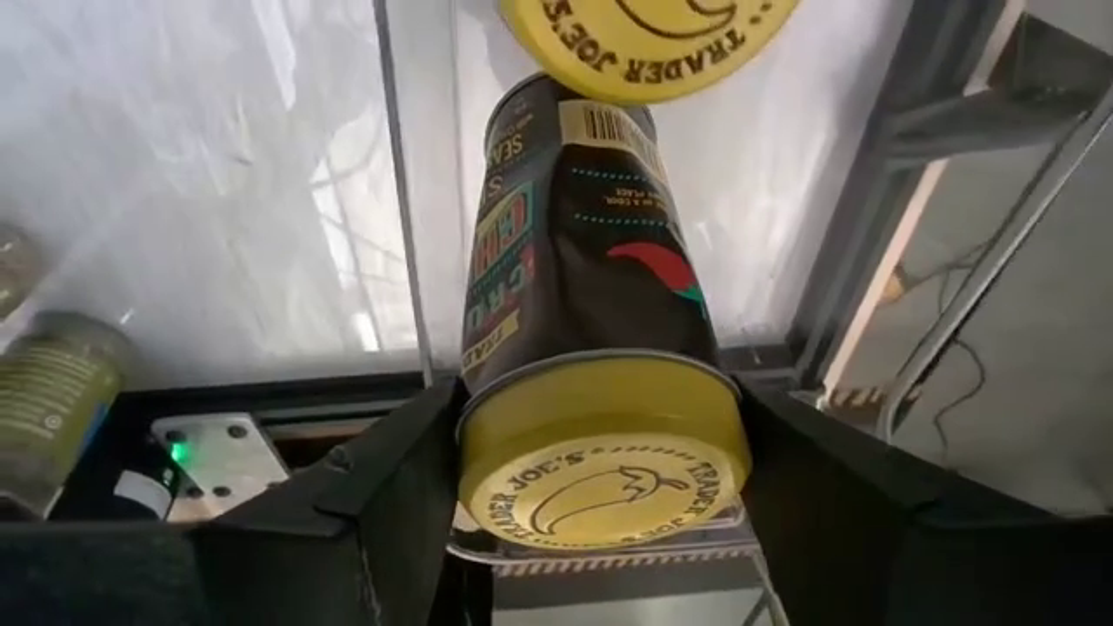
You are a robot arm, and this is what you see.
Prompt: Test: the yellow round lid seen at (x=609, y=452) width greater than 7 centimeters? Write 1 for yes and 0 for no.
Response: 0

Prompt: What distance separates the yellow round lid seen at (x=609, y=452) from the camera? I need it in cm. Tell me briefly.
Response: Measured from the camera, the yellow round lid seen at (x=609, y=452) is 8.3 centimeters away.

